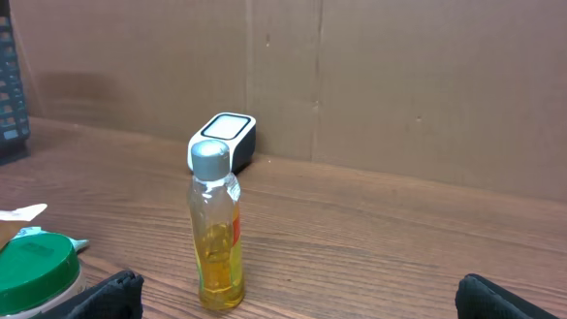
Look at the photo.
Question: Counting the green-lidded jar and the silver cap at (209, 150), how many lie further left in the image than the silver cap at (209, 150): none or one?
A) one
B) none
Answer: A

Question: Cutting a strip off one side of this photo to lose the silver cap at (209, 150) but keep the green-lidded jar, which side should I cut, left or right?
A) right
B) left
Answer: A

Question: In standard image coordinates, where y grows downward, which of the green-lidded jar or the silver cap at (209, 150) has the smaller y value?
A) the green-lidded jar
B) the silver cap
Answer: B

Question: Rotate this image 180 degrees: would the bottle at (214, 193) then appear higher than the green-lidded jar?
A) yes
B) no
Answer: B

